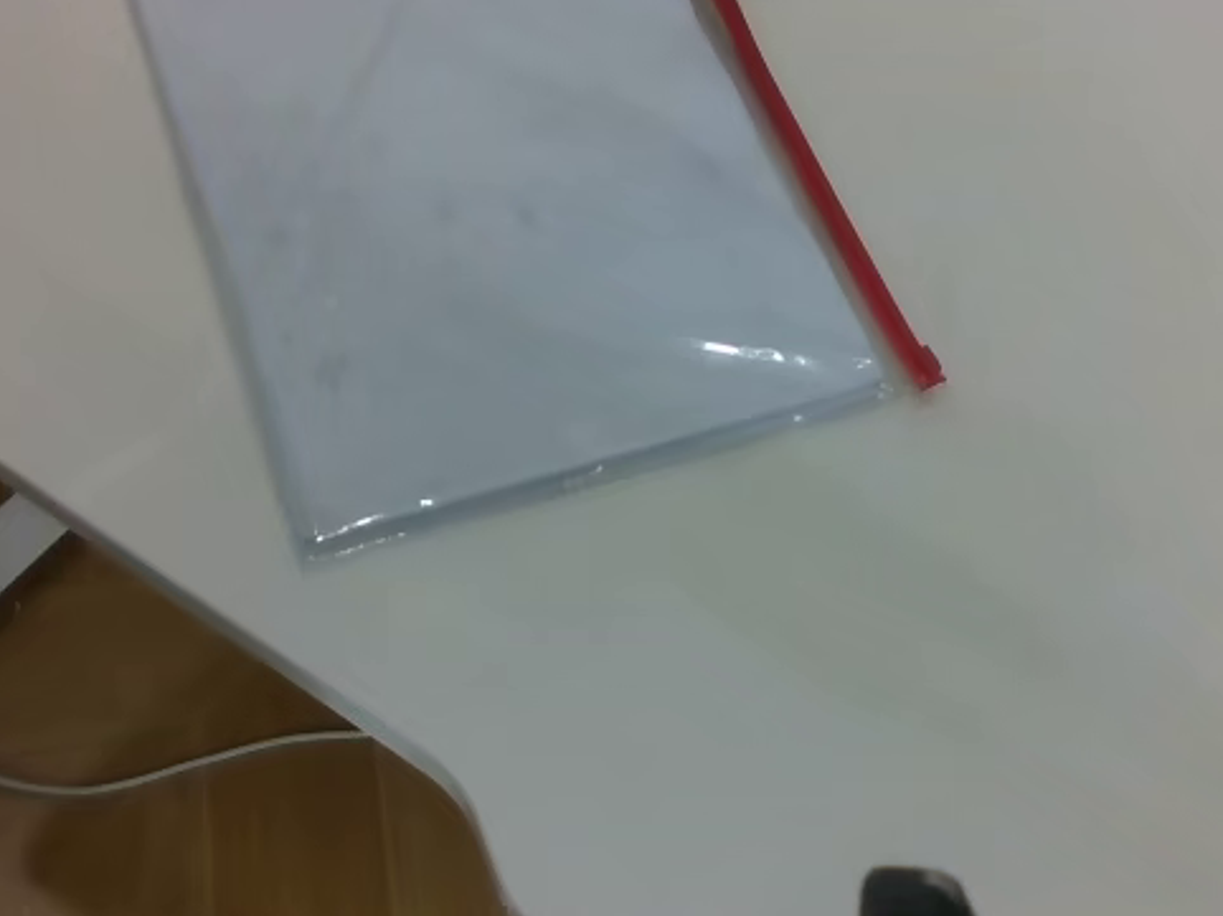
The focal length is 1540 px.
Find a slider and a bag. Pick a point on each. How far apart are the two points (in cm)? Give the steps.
Slider: at (924, 374), depth ≈ 56.4 cm
Bag: at (496, 209), depth ≈ 58.3 cm
Offset across the image ≈ 17.1 cm
Depth offset = 58.3 − 56.4 = 1.9 cm
Total distance = √(offset across the image² + depth offset²) = √(17.1² + 1.9²) = 17.2 cm
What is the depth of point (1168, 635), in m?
0.52
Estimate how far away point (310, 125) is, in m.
0.59
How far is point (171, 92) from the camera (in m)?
0.60
